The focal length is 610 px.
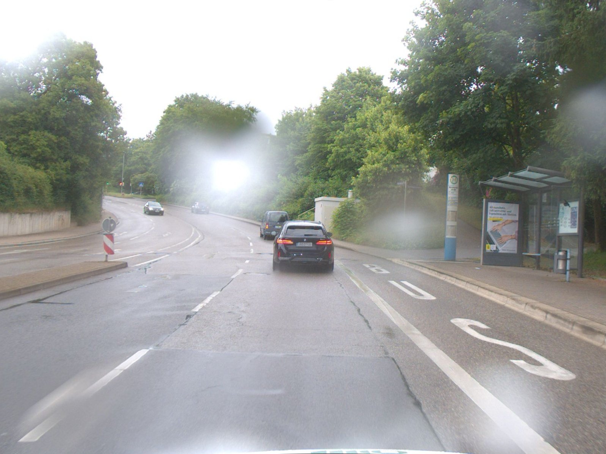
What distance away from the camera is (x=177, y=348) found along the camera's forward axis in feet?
24.2

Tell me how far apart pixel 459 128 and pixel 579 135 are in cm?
778

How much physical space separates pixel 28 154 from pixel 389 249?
24127mm

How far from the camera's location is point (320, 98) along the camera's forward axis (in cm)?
6720

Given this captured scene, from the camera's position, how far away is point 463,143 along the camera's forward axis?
25.6 meters

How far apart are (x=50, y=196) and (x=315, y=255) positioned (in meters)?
28.6

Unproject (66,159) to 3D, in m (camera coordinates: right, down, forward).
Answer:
(-16.24, -4.43, 42.78)

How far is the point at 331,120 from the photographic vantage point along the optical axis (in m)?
64.1

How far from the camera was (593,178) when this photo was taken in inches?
607

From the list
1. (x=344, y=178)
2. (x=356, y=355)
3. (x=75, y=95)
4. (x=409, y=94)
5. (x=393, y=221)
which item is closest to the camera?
(x=356, y=355)

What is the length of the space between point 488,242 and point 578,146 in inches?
258

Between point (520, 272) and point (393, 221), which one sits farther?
point (393, 221)

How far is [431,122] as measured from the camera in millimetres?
23639

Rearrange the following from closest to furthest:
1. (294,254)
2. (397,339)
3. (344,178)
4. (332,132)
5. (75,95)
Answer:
(397,339)
(294,254)
(75,95)
(344,178)
(332,132)

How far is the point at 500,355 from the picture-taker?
734 cm

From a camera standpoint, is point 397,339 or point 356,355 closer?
point 356,355

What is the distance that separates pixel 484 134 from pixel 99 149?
1176 inches

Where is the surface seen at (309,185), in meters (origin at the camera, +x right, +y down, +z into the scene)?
(0.60, -3.72, 58.24)

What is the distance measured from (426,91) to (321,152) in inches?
1686

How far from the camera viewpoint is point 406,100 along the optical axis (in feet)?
81.2

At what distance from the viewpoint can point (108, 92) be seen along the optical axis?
4505 cm

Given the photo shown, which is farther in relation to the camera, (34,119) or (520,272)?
(34,119)

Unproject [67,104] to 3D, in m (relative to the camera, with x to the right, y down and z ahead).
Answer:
(-15.84, -7.83, 41.76)
